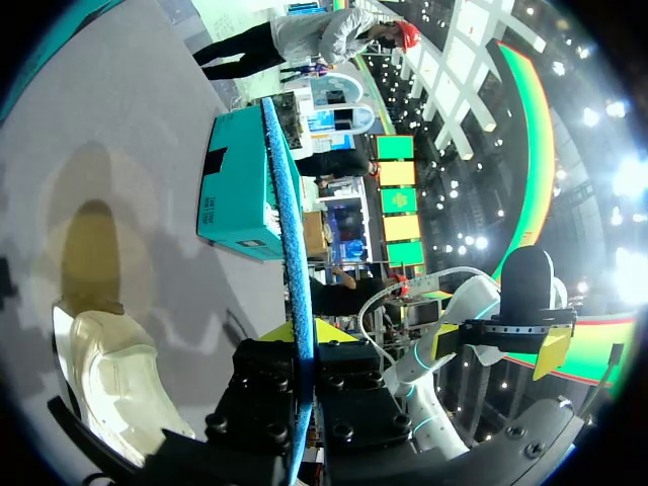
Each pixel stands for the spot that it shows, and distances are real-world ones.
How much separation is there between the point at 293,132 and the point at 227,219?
2.533 metres

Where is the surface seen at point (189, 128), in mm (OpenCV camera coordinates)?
(-246, -222, 319)

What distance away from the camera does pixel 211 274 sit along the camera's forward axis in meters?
0.393

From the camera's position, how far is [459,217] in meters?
5.446

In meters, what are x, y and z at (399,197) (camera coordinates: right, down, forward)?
(2.927, -1.576, 7.114)

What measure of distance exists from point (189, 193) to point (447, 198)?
729.7cm

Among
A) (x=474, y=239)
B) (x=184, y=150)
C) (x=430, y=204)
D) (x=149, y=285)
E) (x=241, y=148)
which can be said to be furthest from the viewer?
(x=430, y=204)

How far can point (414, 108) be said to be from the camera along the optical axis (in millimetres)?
6365

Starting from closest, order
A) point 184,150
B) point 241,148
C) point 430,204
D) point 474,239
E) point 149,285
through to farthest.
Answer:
point 149,285, point 184,150, point 241,148, point 474,239, point 430,204

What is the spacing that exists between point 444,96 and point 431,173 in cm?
284.9

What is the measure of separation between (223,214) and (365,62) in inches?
389.25

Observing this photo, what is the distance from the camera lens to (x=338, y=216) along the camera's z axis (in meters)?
6.974

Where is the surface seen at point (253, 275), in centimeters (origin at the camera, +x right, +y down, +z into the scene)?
(-18.9, 10.0, 61.8)

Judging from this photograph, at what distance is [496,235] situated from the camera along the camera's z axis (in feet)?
12.997

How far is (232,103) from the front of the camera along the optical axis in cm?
193.7

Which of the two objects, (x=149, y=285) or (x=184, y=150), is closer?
(x=149, y=285)

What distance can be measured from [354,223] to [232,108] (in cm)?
549.0

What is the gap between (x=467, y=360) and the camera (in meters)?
4.183

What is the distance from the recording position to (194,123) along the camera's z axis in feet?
1.089

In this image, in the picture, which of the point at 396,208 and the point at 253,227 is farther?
the point at 396,208

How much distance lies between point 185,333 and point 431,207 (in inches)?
307.15

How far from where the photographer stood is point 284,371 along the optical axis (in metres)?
0.067
